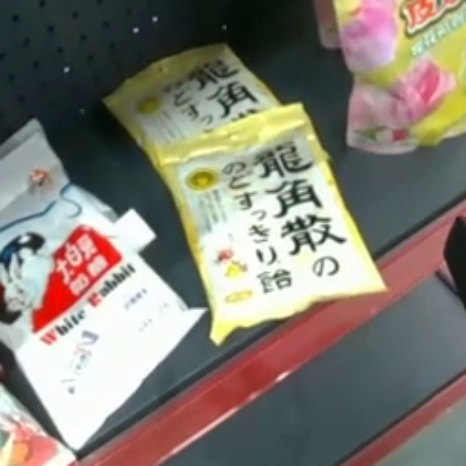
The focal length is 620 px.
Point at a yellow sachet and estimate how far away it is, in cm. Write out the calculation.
Pixel: (282, 255)
Endpoints: (189, 243), (340, 195)
Size in the image = √((340 - 189)² + (243 - 195)²) = 158 px
Actual size ≈ 12.4 cm
Distance from the camera = focal length · actual size / size in the image = 620 · 12.4 / 158 = 48.7 cm
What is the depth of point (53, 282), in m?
0.47
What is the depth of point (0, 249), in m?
0.48
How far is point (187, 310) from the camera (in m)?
0.47
